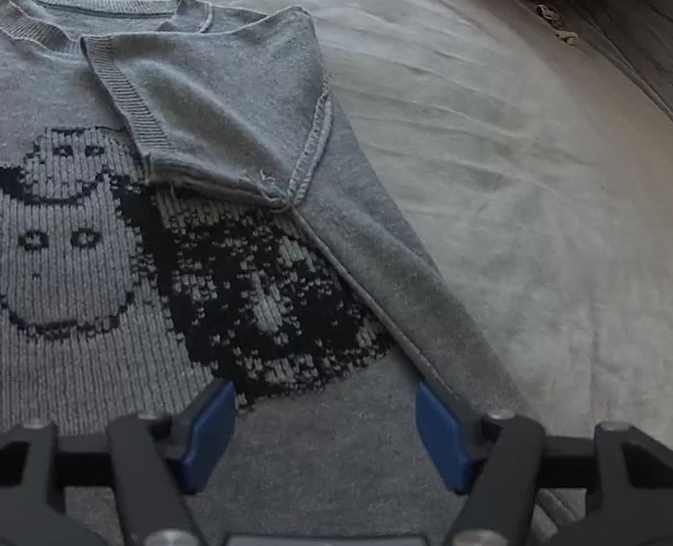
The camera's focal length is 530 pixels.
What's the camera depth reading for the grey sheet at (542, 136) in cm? approximately 46 cm
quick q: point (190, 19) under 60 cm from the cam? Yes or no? yes
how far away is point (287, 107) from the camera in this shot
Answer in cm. approximately 30 cm
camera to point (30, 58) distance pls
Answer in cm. approximately 25 cm
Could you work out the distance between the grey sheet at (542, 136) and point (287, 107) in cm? approximately 28 cm
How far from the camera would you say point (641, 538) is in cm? approximately 6 cm
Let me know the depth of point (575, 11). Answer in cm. approximately 88 cm
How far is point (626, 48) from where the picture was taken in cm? approximately 82 cm
